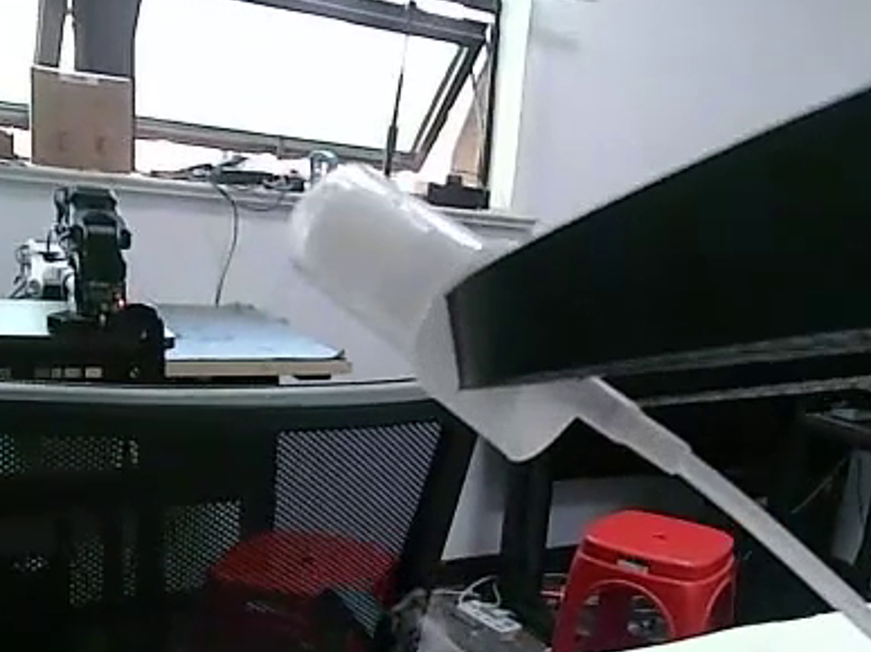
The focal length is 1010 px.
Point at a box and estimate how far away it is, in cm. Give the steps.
Position in the image: (82, 111)
Edges: (79, 168), (84, 73)
Size in pixels = sqrt((84 - 79)^2 + (168 - 73)^2) = 95 px
Actual size: about 15.7 cm
Distance from the camera = focal length * actual size / size in pixels = 1010 * 15.7 / 95 = 166.9 cm
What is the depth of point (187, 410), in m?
0.549
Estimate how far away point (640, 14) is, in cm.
232.3
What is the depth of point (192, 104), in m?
1.967
